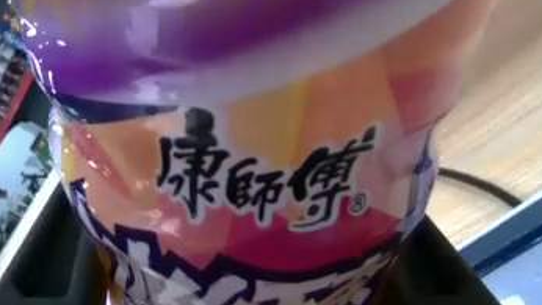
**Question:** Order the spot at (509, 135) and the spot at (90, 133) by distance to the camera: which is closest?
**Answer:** The spot at (90, 133) is in front.

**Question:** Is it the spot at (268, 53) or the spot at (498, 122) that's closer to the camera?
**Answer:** The spot at (268, 53) is closer.

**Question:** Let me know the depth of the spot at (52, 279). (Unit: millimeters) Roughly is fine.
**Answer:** 82 millimeters or so.

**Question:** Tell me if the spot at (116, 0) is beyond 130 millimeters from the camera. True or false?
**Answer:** False.

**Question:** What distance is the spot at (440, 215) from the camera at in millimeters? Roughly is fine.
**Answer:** Roughly 305 millimeters from the viewpoint.

